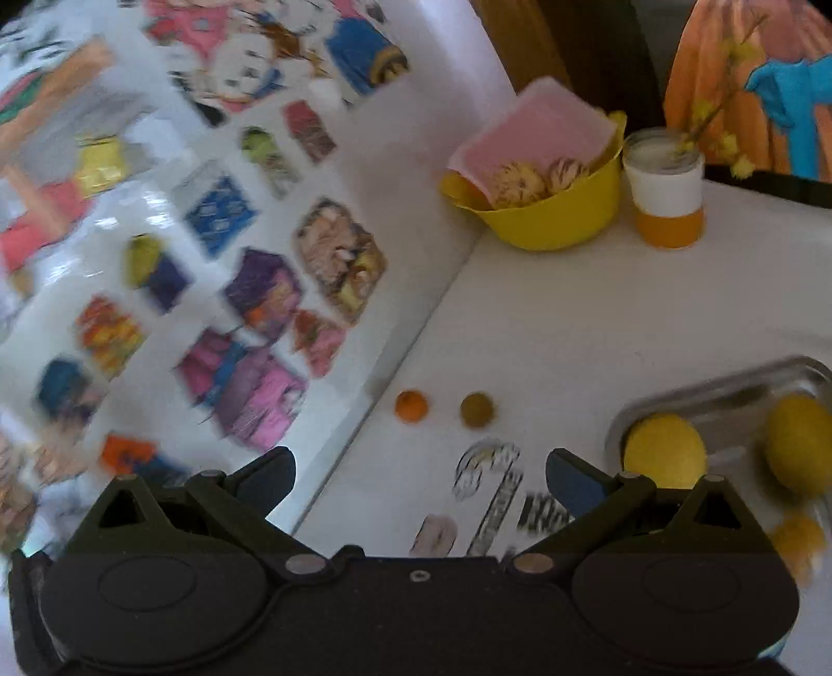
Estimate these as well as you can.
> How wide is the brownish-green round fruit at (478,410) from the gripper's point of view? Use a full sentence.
The true width of the brownish-green round fruit at (478,410) is 2.9 cm.
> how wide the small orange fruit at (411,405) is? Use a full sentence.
The small orange fruit at (411,405) is approximately 3.1 cm in width.
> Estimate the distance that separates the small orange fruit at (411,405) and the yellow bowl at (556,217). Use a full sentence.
The distance separating the small orange fruit at (411,405) and the yellow bowl at (556,217) is roughly 22.1 cm.
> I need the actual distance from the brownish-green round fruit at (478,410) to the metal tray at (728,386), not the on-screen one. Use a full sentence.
distance from the brownish-green round fruit at (478,410) to the metal tray at (728,386) is roughly 19.9 cm
